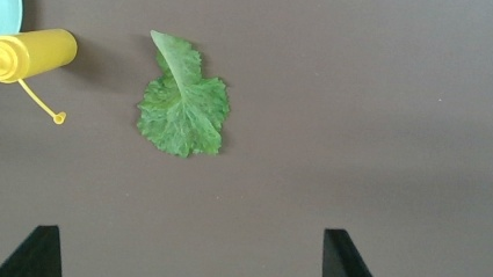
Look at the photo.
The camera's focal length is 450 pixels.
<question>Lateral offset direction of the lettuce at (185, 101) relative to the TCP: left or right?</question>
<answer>left</answer>
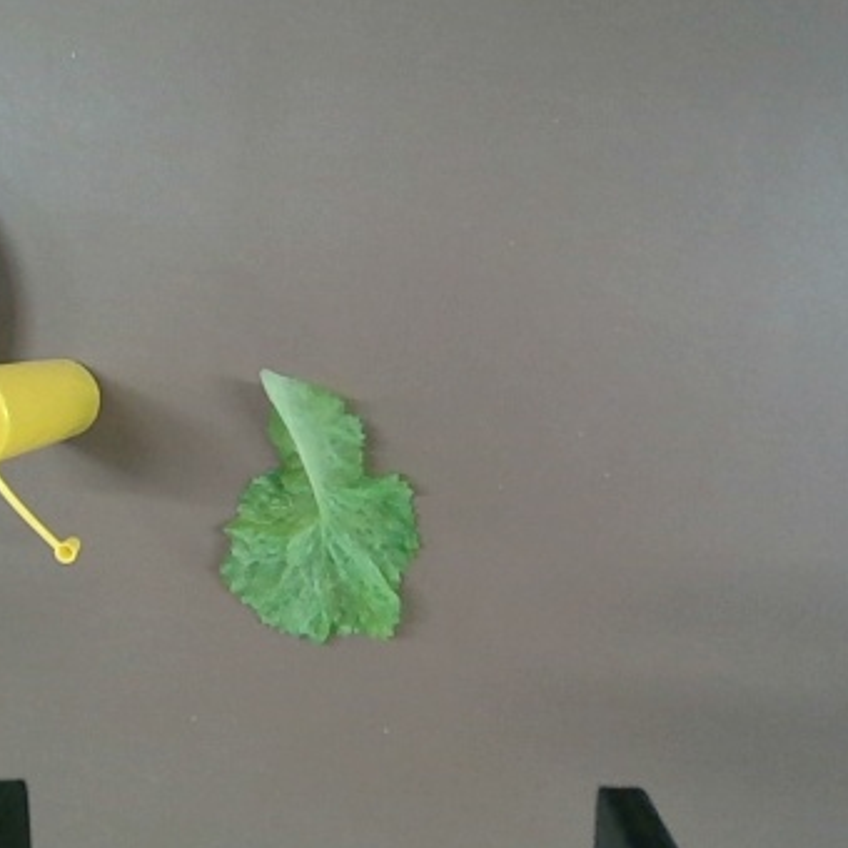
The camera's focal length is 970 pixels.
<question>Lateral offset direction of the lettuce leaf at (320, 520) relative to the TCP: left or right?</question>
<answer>left</answer>
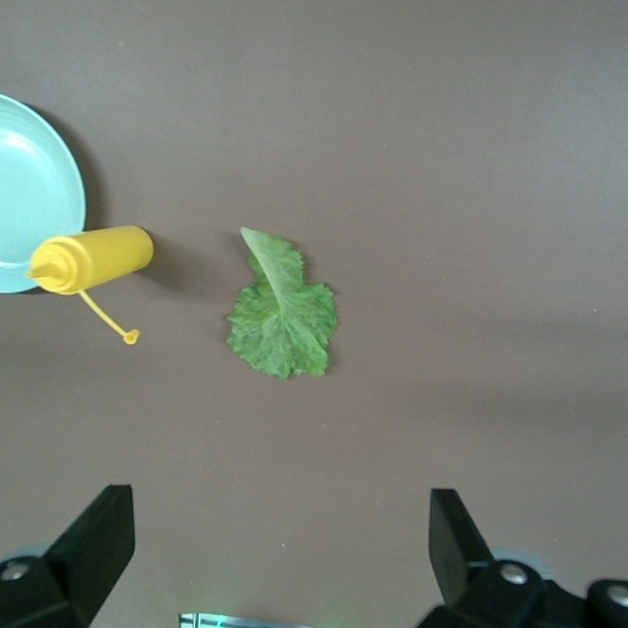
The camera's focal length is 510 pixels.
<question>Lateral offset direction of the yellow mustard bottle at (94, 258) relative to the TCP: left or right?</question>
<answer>left</answer>
